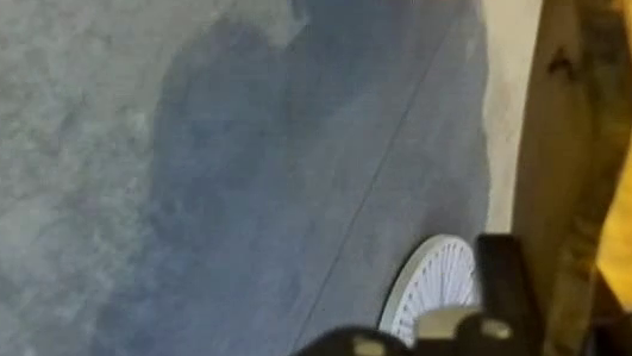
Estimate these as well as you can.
nearer of the white round disc at (436, 283) and the spot at (50, 216)	The spot at (50, 216).
far object the spot at (246, 187) vs the spot at (483, 267)	The spot at (246, 187).
range to the spot at (524, 10)	0.436 m.
the spot at (448, 110) farther than the spot at (584, 33) by	0.261 m.
the spot at (527, 216) z-depth	0.145 m.
line length the white round disc at (436, 283) to the spot at (50, 216)	0.218 m.
